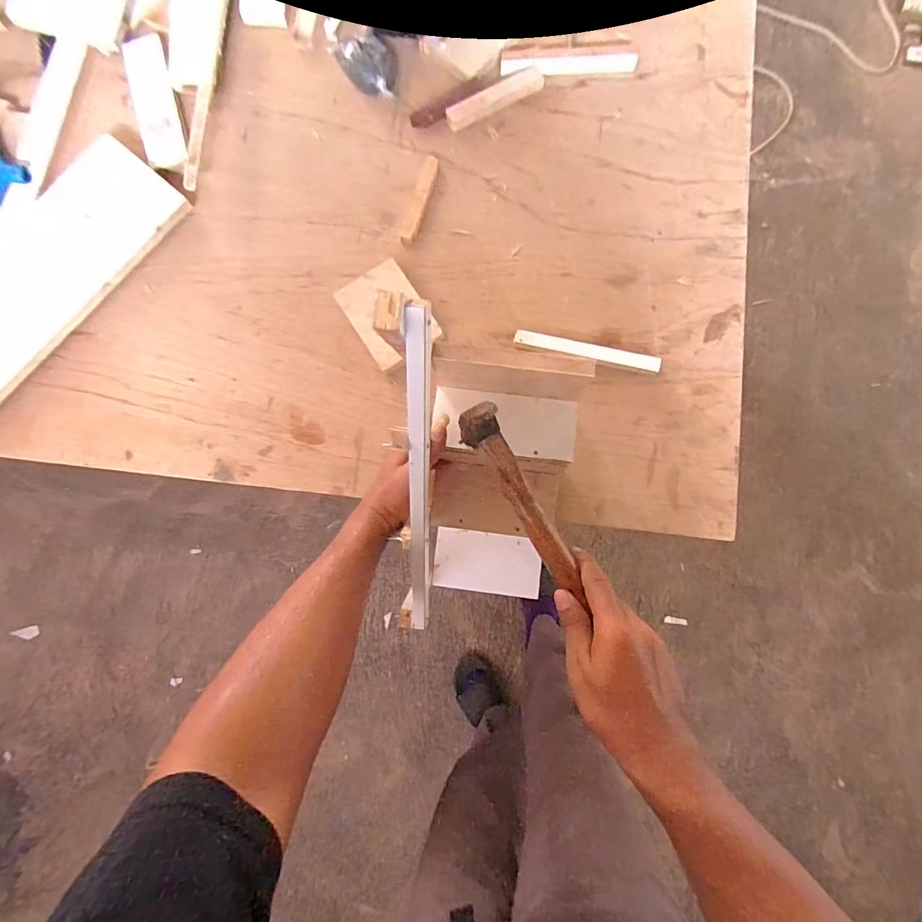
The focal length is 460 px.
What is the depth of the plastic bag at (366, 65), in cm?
63.9
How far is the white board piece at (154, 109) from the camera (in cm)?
65.4
